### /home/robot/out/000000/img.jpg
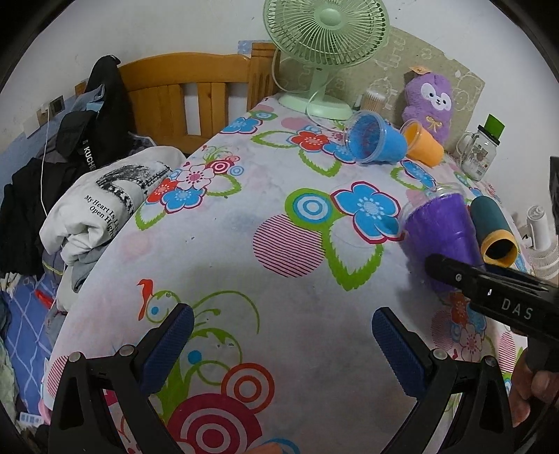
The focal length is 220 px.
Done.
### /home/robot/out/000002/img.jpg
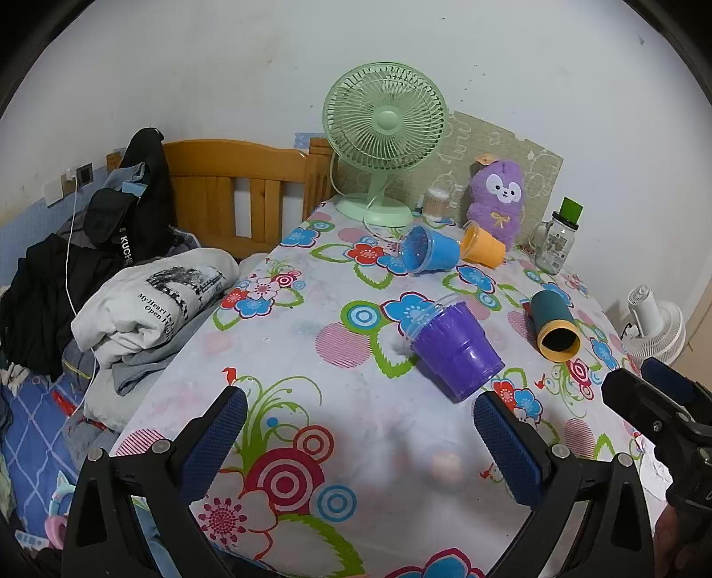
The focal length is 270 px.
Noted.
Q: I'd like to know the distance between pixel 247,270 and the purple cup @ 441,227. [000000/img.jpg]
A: 156 mm
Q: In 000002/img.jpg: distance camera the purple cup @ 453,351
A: 213 mm
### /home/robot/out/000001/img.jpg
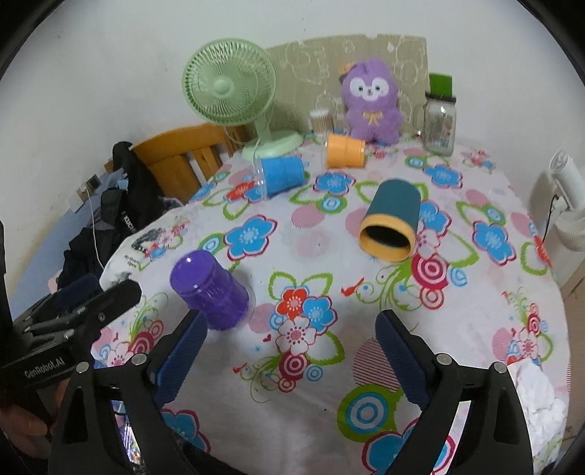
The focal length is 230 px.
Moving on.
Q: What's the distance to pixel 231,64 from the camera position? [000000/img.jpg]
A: 413 mm
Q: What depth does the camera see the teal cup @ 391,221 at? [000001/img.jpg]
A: 216 mm
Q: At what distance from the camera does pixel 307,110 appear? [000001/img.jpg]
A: 551 mm
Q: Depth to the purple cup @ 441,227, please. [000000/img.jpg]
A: 137 mm
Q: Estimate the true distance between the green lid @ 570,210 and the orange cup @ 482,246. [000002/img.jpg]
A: 277 mm
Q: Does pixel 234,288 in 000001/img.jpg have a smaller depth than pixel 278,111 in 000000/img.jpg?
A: yes
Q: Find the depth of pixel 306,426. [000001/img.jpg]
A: 153 mm
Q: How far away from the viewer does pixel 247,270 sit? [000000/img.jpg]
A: 150 mm
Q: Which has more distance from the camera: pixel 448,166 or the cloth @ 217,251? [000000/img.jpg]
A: pixel 448,166
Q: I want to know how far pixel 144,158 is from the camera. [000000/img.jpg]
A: 400 mm
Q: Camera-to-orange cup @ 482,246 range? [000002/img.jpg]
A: 438 mm
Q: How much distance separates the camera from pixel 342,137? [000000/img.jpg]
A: 317 mm
